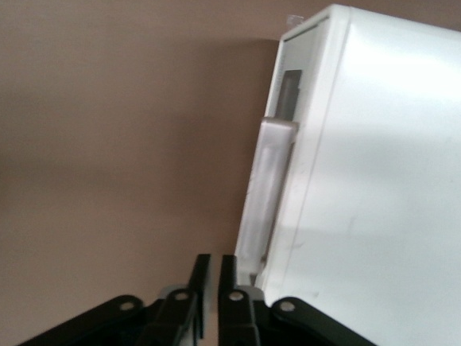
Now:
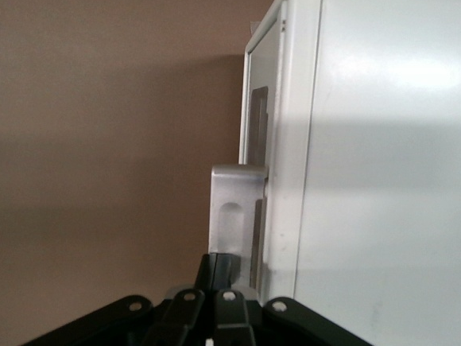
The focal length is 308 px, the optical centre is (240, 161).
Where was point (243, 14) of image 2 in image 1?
[282, 7]
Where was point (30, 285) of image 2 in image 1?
[82, 204]
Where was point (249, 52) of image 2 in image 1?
[284, 41]
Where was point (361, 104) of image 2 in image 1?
[362, 89]
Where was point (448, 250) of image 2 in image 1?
[402, 190]
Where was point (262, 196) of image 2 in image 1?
[291, 141]
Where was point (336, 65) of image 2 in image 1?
[351, 64]
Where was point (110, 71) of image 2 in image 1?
[169, 39]
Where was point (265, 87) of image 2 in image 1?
[298, 71]
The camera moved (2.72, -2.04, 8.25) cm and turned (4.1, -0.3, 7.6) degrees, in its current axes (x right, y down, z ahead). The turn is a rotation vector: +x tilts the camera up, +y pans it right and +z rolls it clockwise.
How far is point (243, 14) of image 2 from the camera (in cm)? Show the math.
Same point in image 1: (282, 7)
Lens distortion: small
Corrected for the turn = (282, 7) rotated by (-4.1, 0.3, -7.6) degrees = (264, 29)
Parallax in x = 264 - 243 = 21 px
Pixels from centre = 264 - 240 = 24 px
Depth = (focal length * move right - pixels from centre * move ahead) / parallax = (308 * 2.72 - 24 * 8.25) / 21 = (837.76 - 198) / 21 = 639.76 / 21 = 30.5 cm
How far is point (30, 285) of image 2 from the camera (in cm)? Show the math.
Same point in image 1: (82, 204)
Lens distortion: small
Corrected for the turn = (82, 204) rotated by (-4.1, 0.3, -7.6) degrees = (90, 247)
Parallax in x = 90 - 30 = 60 px
Pixels from centre = 90 - 240 = -150 px
Depth = (focal length * move right - pixels from centre * move ahead) / parallax = (308 * 2.72 - (-150) * 8.25) / 60 = (837.76 - (-1237.5)) / 60 = 2075.26 / 60 = 34.6 cm
